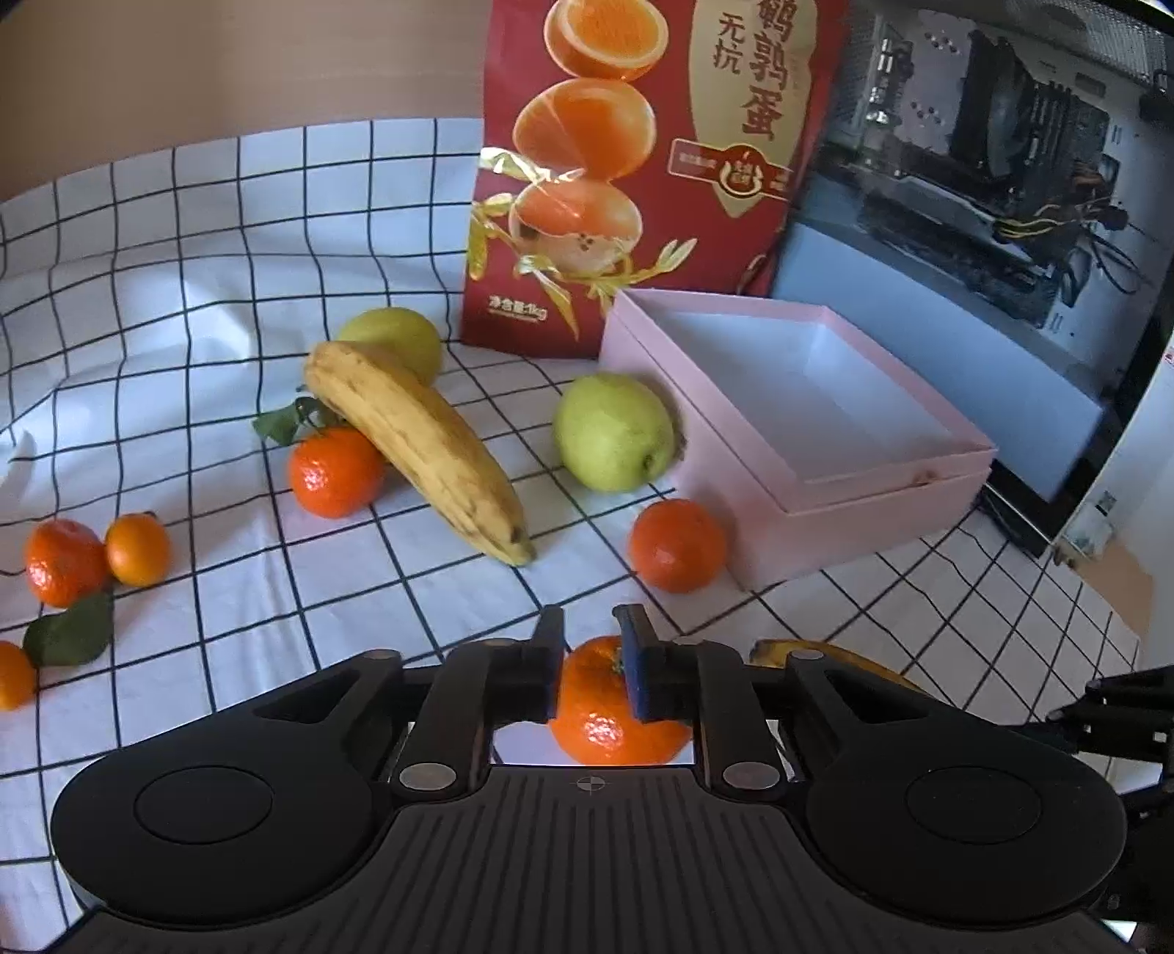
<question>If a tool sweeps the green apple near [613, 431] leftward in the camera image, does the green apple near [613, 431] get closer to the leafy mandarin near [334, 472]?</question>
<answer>yes</answer>
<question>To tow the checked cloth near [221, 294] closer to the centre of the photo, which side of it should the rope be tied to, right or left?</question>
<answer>right</answer>
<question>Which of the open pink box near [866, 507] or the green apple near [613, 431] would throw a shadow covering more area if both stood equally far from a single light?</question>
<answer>the open pink box</answer>
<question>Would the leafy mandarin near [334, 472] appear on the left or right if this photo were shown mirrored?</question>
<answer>right</answer>
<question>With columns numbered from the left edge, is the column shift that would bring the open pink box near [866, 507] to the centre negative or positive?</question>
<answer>negative</answer>
